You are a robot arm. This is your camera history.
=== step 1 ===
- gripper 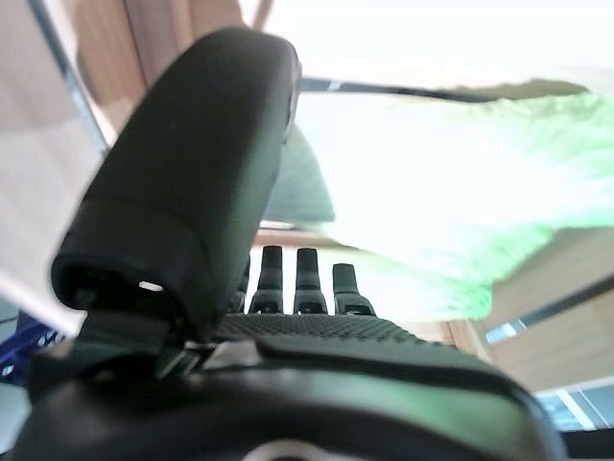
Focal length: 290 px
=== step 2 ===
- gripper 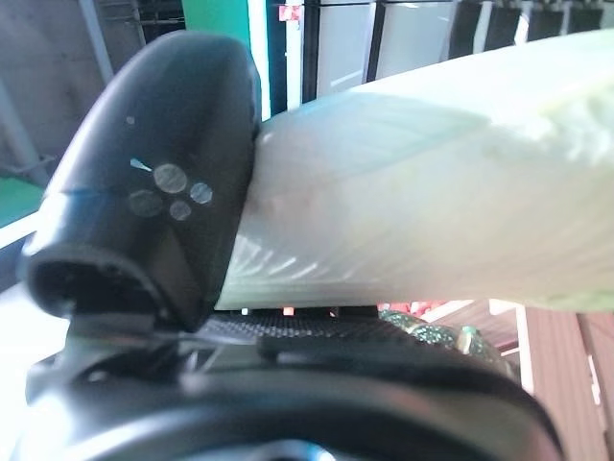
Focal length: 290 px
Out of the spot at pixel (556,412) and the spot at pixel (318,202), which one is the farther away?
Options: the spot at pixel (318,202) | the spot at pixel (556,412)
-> the spot at pixel (556,412)
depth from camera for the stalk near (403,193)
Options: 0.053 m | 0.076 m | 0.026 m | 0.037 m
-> 0.076 m
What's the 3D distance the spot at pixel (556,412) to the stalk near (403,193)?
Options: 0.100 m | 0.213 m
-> 0.213 m
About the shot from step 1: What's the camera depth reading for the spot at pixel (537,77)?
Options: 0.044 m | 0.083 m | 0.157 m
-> 0.157 m
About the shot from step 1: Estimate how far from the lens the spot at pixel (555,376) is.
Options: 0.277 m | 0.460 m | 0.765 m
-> 0.277 m
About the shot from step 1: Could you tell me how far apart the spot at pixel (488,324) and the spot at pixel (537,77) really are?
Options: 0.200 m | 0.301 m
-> 0.301 m
